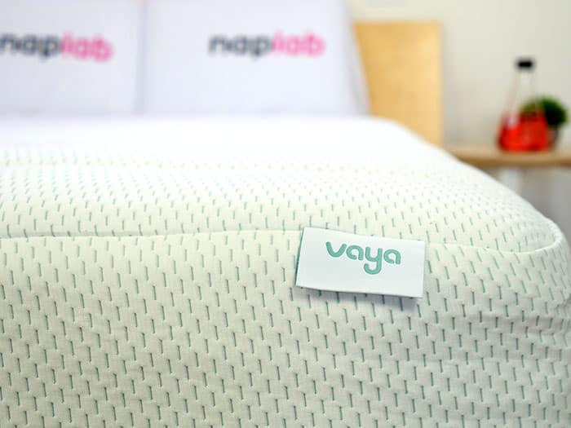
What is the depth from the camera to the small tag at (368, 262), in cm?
89.9
